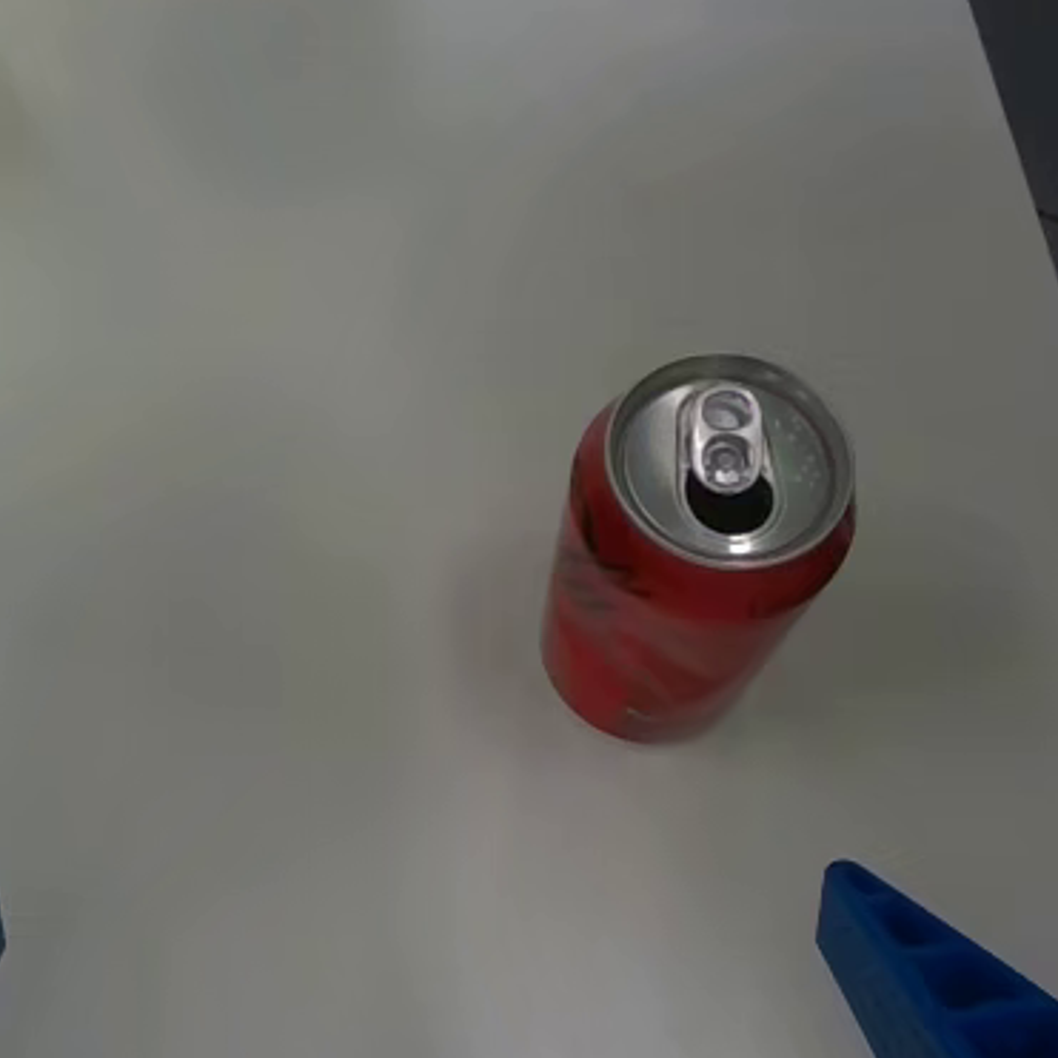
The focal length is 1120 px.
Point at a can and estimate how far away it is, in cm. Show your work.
Position in the image: (685, 531)
Endpoints: (575, 457), (787, 625)
Apparent size = √((787 − 575)² + (625 − 457)²) = 270 px
True size ≈ 6.2 cm
Distance from the camera = focal length × true size / apparent size = 1120 × 6.2 / 270 = 25.7 cm
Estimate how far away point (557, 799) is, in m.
0.34
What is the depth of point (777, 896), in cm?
32.5
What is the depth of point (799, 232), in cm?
42.8
